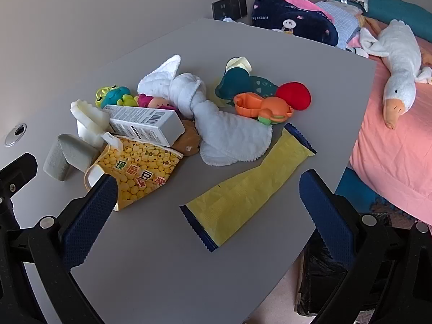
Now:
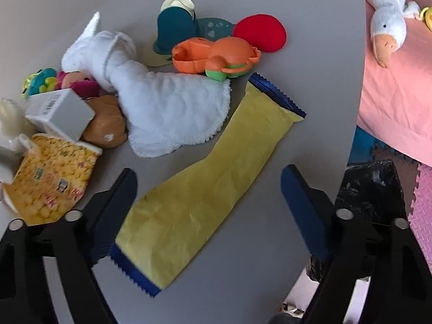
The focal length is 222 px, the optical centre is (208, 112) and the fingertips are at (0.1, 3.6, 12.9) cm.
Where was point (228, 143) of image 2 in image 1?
[272, 161]
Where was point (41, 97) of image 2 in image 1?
[131, 110]
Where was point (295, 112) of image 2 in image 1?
[310, 150]
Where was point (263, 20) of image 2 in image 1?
[297, 87]
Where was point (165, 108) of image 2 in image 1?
[231, 136]
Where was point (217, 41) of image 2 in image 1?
[266, 98]
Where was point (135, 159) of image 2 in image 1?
[204, 165]
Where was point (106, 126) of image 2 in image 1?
[189, 140]
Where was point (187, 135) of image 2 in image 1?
[243, 155]
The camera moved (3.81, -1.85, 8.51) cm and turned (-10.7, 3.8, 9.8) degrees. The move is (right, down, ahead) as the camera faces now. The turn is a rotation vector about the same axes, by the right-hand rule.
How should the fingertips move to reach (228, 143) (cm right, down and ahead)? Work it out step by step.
Same point in image 1: (272, 161)
Lens distortion: small
Corrected for the turn = (272, 161) rotated by (10.7, -3.8, -9.8) degrees = (259, 109)
Disparity in y = 109 - 143 = -34 px
Pixels from centre = 109 - 112 = -3 px
Depth = (focal length · move down - pixels from centre · move ahead) / disparity = (222 · (-1.85) - (-3) · 8.51) / (-34) = (-410.7 - (-25.53)) / (-34) = -385.17 / (-34) = 11.3 cm
Right of the camera = (x - centre x) · depth / focal length = (228 - 208) · 11.3 / 222 = 1.0 cm
Down from the camera = (y - centre y) · depth / focal length = (143 - 112) · 11.3 / 222 = 1.6 cm
Offset = (right, down, depth) - fingertips = (1.0, 1.6, 11.3) - (0.1, 3.6, 12.9) = (0.9, -2.0, -1.6) cm
Would closing now pinch that exact spot? no
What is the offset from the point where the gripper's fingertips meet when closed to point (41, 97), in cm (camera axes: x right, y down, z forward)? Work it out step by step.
Same point in image 1: (131, 110)
Lens distortion: too large to triangulate
Depth ≈ 14.5 cm
Right of the camera ≈ -13.8 cm
Down from the camera ≈ -1.2 cm
Offset = (right, down, depth) - fingertips = (-13.8, -1.2, 14.5) - (0.1, 3.6, 12.9) = (-13.9, -4.8, 1.6) cm
Would closing now pinch that exact spot? no
